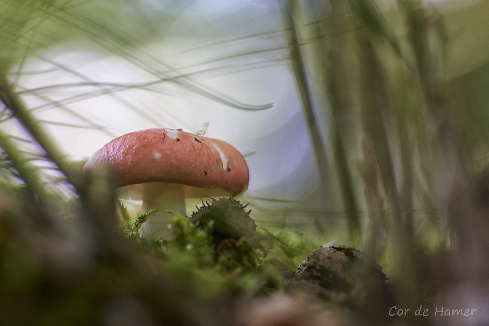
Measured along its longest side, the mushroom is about 6.3 cm.
